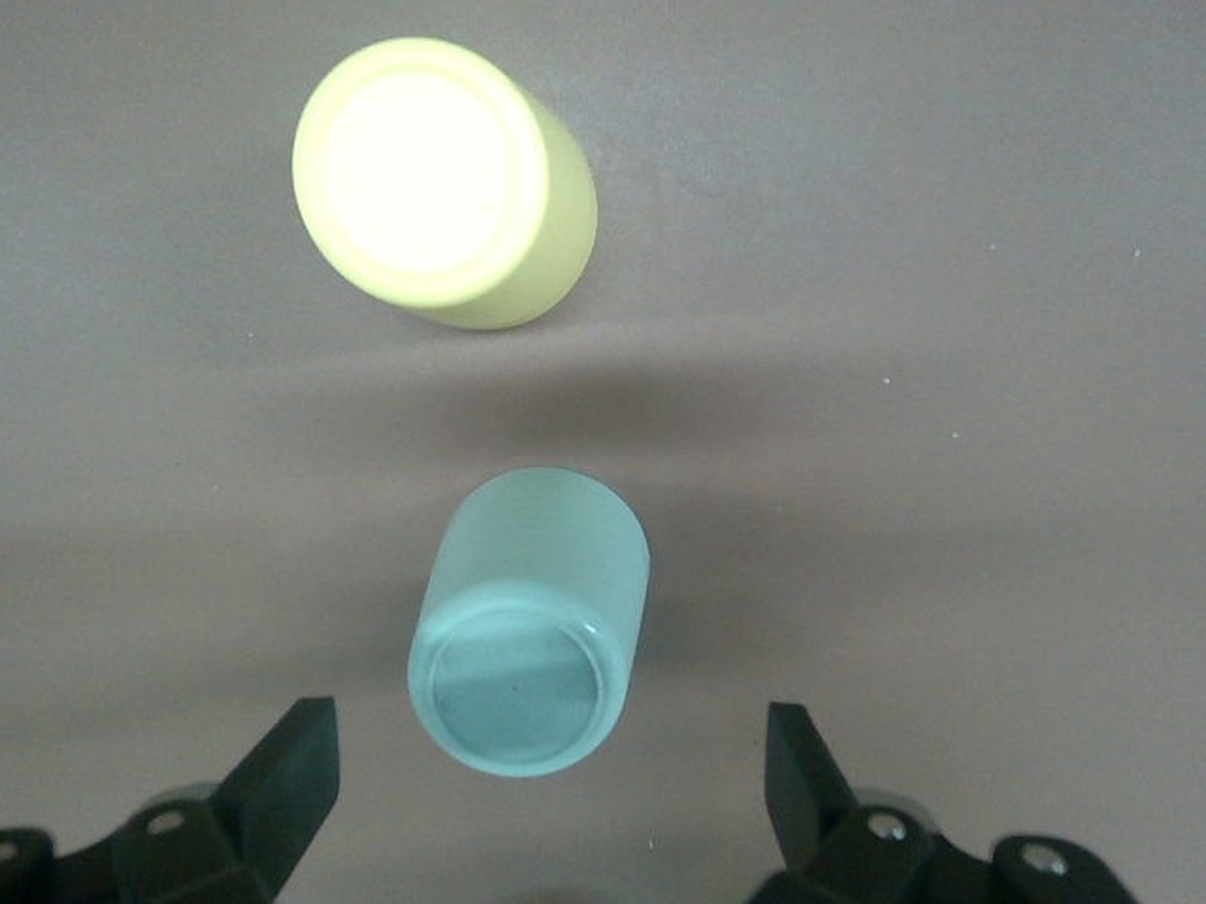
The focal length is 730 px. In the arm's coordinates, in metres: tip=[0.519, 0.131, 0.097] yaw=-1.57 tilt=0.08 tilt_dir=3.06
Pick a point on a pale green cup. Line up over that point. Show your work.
Pale green cup: pixel (530, 624)
Where the gripper would land: (564, 677)
Error right in the image ~ -0.008 m
Error up in the image ~ 0.015 m
Image right, in the arm's axes = (cos(yaw), sin(yaw)) = (cos(-1.57), sin(-1.57)) = (0.001, -1.000)
Image up, in the arm's axes = (-sin(yaw), cos(yaw)) = (1.000, 0.001)
Move = error right * image right + error up * image up = -0.008 * (0.001, -1.000) + 0.015 * (1.000, 0.001) = (0.015, 0.008) m
New position = tip + move = (0.519, 0.131) + (0.015, 0.008) = (0.534, 0.139) m
Length of the move = sqrt(0.015**2 + 0.008**2) = 0.017 m
Lined up to begin with (within 0.02 m)? 0.017 < 0.02, so yes
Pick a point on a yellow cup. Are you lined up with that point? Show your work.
Yellow cup: pixel (443, 179)
Where the gripper would land: (564, 677)
Error right in the image ~ -0.023 m
Error up in the image ~ 0.119 m
Image right, in the arm's axes = (cos(yaw), sin(yaw)) = (cos(-1.57), sin(-1.57)) = (0.001, -1.000)
Image up, in the arm's axes = (-sin(yaw), cos(yaw)) = (1.000, 0.001)
Move = error right * image right + error up * image up = -0.023 * (0.001, -1.000) + 0.119 * (1.000, 0.001) = (0.119, 0.023) m
New position = tip + move = (0.519, 0.131) + (0.119, 0.023) = (0.638, 0.154) m
Length of the move = sqrt(0.119**2 + 0.023**2) = 0.121 m
Lined up (within 0.02 m)? 0.121 >= 0.02, so no
